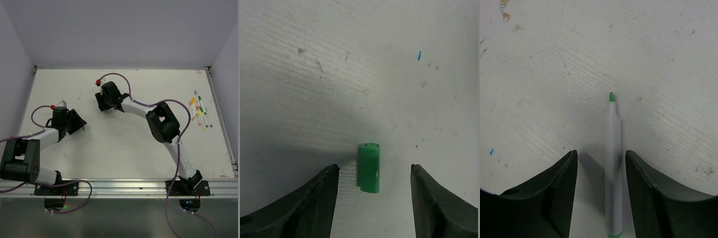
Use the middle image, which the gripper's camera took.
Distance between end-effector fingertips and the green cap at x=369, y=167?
0.009 m
